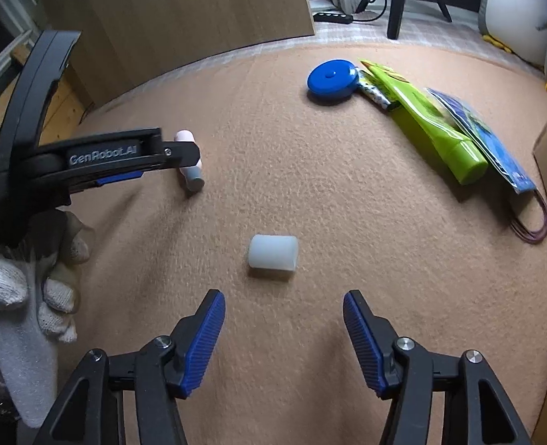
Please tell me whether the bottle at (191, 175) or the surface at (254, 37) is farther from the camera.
The surface at (254, 37)
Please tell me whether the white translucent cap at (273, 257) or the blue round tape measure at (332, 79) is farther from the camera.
The blue round tape measure
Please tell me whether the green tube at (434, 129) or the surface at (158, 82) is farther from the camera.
The surface at (158, 82)
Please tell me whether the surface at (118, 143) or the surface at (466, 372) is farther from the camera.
The surface at (118, 143)
